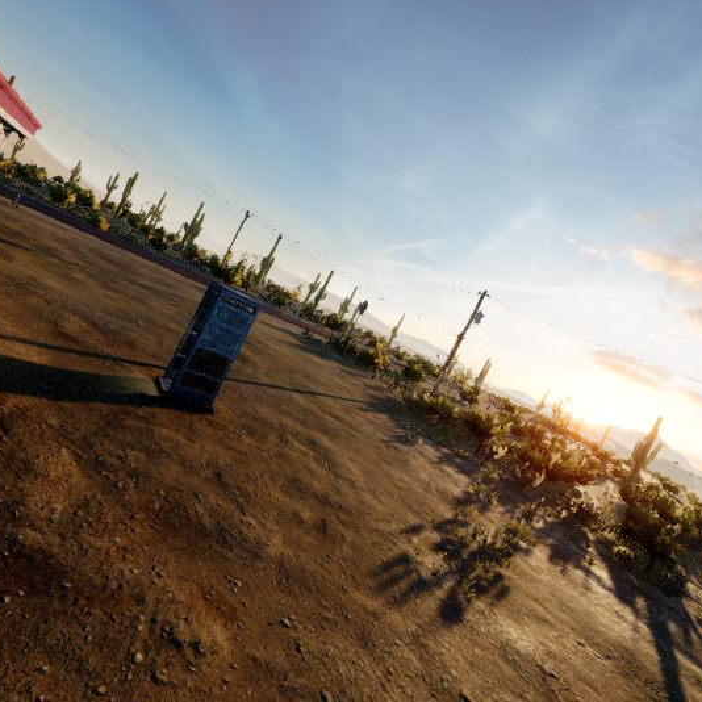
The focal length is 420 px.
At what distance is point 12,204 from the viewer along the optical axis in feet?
75.0

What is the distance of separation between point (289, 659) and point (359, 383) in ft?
66.7

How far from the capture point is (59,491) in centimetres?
502

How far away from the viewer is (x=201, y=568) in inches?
200

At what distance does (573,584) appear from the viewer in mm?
11042

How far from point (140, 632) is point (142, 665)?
0.30 meters

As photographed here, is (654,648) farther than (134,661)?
Yes

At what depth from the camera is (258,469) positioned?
8.16m

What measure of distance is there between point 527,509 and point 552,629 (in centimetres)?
783

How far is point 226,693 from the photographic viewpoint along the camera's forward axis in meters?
3.85

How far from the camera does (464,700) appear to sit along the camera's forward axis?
17.3ft

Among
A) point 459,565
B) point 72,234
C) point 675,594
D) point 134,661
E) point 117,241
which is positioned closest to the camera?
point 134,661

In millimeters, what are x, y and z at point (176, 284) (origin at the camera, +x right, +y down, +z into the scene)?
(-10784, -4146, 25502)

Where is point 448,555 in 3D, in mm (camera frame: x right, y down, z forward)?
(1990, 4154, 8969)

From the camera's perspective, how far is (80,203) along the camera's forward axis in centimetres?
5215

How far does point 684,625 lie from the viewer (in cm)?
1234

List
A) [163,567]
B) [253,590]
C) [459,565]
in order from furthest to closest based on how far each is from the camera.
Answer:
[459,565] → [253,590] → [163,567]

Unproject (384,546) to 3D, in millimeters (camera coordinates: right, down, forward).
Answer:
(593, 3503, 7882)

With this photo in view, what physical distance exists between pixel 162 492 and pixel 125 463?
74 centimetres

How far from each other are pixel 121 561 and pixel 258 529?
2.14 metres

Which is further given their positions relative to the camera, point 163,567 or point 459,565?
point 459,565

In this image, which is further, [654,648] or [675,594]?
[675,594]

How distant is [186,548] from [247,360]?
37.5 feet
